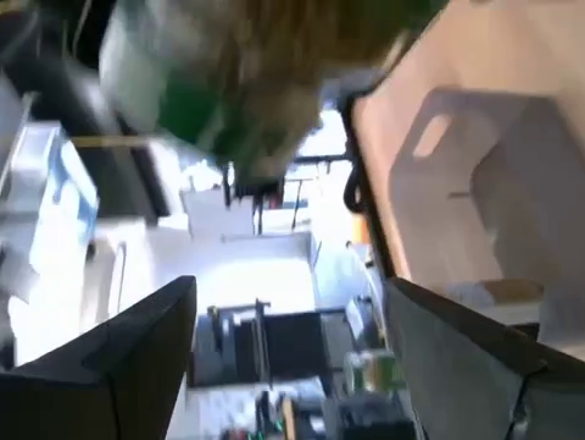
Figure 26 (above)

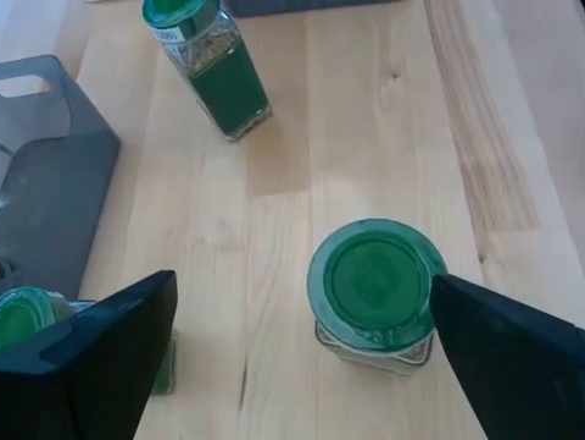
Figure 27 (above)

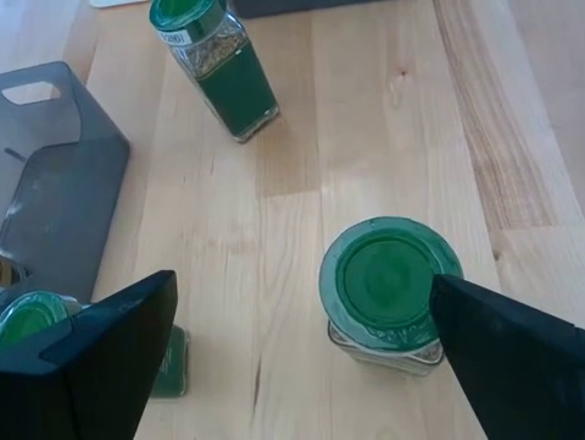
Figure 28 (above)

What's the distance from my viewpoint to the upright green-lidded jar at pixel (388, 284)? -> It's 0.13 metres away.
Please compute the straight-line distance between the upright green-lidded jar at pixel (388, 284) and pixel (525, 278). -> That's roughly 0.13 metres.
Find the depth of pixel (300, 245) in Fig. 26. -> Estimated at 4.10 metres.
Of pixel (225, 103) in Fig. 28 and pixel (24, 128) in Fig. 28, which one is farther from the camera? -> Probably pixel (24, 128) in Fig. 28.
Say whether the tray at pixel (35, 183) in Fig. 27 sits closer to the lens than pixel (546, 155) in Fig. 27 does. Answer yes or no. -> No.
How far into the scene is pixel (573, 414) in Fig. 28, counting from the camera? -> Roughly 0.06 metres.
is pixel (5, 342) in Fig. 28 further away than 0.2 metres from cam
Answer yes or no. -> No.
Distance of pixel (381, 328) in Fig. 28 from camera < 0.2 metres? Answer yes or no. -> Yes.
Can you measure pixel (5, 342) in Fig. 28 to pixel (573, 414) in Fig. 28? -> The distance is about 0.18 metres.
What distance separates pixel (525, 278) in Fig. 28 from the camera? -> 0.22 metres from the camera.
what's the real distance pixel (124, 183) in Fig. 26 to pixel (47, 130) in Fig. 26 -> That's roughly 0.80 metres.
